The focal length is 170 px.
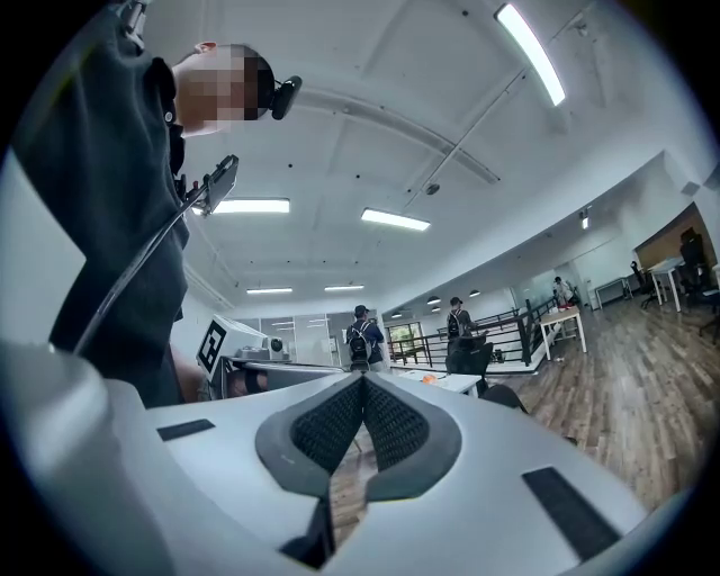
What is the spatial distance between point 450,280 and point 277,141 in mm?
3897

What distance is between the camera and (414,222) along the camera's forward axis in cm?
234.9

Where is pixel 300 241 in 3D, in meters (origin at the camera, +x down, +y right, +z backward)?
(-1.070, -1.373, -3.562)

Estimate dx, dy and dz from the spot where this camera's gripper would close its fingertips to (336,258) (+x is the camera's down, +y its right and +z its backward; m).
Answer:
(-0.897, -0.691, -4.385)

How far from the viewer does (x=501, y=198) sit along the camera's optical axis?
220.4 cm

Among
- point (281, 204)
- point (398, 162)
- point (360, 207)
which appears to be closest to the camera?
point (281, 204)

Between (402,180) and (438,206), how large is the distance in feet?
3.432

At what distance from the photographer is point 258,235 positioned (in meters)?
3.084

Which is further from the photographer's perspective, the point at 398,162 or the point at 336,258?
the point at 336,258

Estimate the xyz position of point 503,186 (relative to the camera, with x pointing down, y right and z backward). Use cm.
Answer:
(-174.0, 236.3, -210.2)

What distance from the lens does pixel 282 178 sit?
2093mm

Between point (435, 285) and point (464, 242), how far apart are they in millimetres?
1209

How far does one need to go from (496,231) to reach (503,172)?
3.309 feet

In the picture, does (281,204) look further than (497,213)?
No

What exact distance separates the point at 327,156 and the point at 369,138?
1.980 ft

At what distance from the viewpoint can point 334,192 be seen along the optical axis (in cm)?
255.4

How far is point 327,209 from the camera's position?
287.0 cm

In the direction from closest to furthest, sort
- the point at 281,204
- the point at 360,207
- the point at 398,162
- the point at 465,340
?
the point at 465,340
the point at 281,204
the point at 398,162
the point at 360,207

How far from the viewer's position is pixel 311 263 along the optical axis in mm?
4556

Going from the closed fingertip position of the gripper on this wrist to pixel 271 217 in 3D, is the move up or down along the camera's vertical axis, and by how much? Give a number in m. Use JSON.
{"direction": "up", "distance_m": 1.363}

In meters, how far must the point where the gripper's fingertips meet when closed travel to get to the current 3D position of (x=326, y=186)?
2.900

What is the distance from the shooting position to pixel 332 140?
171.8cm

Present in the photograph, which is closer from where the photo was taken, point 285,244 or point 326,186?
point 326,186

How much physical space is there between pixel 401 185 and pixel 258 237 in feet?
9.754

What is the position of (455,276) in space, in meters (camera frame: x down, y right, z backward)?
(-0.284, 1.965, -3.353)

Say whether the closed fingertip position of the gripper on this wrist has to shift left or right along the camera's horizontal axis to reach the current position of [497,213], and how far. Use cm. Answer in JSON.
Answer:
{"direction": "right", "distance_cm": 232.9}

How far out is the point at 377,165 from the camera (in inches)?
85.75
